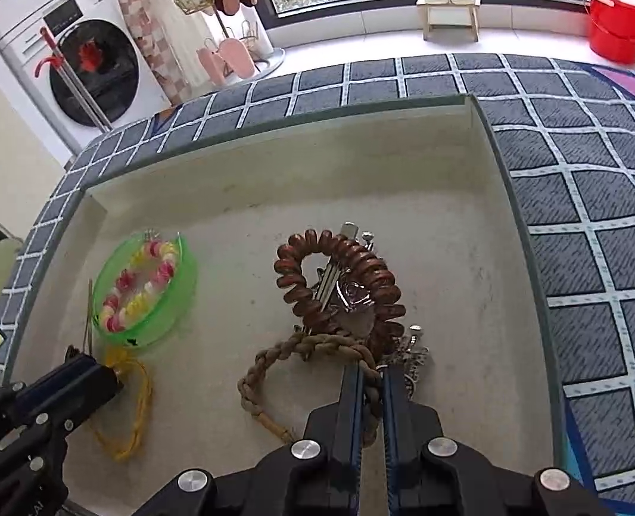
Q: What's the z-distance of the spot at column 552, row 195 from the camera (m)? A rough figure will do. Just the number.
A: 0.16
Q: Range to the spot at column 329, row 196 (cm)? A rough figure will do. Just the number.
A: 20
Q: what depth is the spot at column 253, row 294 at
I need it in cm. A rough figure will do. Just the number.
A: 18
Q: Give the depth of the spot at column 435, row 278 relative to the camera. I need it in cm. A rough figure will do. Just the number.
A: 15
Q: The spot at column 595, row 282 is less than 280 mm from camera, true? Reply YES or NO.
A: YES
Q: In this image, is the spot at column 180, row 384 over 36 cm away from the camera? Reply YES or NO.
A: NO
